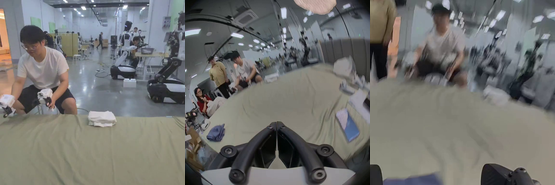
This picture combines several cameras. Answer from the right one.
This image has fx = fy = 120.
Tell me how far into the scene the point at (480, 155) sits, measured from the camera. In cm, please. Format: JSON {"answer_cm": 44}
Tell me how far into the scene the point at (403, 24) sits, measured from the camera. In cm, please. Format: JSON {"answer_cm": 568}
Tell me how far into the scene the point at (481, 74) sits, measured from the camera. In cm, please. Format: JSON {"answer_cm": 420}
Tell me how far into the scene the point at (508, 112) sits, measured from the camera. In cm, please. Format: JSON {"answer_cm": 89}
